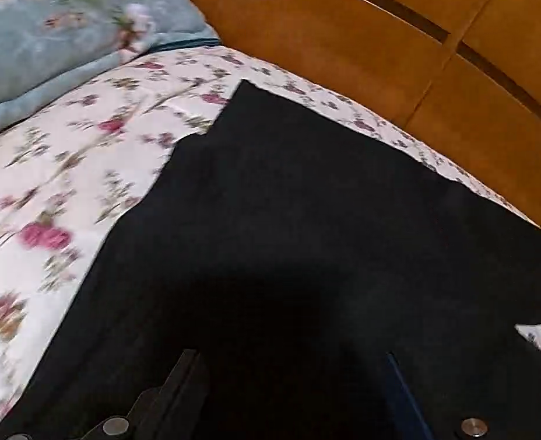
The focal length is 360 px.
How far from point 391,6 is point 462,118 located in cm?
19.5

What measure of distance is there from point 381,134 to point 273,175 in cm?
21.5

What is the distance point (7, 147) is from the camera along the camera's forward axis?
0.197 meters

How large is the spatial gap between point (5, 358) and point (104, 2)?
0.366 metres

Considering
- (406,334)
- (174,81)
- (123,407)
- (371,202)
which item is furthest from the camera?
(174,81)

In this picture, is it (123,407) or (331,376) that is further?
(331,376)

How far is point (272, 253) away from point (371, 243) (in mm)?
84

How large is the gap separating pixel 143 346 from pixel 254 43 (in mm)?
481

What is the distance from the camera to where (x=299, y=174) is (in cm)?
28.4

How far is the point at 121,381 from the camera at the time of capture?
13.1 centimetres

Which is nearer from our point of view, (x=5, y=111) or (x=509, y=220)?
(x=5, y=111)

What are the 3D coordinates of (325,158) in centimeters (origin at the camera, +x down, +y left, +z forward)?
(-5.5, -4.8, 31.4)

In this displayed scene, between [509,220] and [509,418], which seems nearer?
[509,418]

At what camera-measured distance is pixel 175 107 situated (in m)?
0.302

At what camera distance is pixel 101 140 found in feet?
0.775

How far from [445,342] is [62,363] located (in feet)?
0.762

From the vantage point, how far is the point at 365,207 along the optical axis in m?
0.284

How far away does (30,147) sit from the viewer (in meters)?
0.205

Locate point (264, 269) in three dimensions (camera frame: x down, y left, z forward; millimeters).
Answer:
(28, 4, 204)

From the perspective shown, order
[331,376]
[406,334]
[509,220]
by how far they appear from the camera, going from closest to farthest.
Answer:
[331,376], [406,334], [509,220]

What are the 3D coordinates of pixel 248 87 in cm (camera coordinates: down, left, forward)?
(-14.3, 2.5, 36.7)

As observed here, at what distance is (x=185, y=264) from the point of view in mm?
187

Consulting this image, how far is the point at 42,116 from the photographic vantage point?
234 mm
